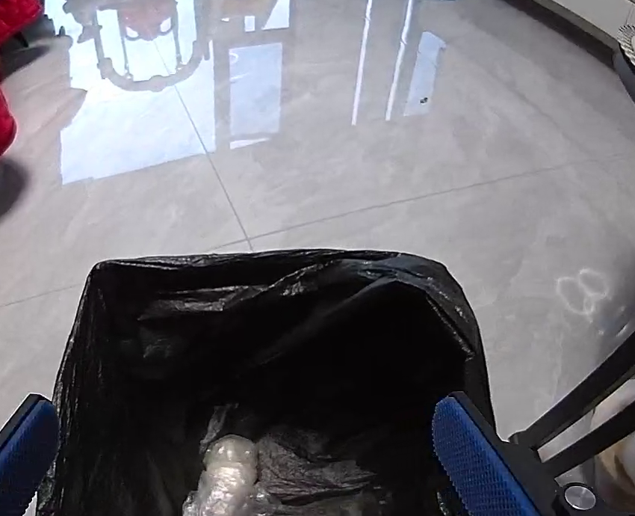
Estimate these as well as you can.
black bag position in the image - (96, 404)
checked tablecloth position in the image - checked tablecloth not found
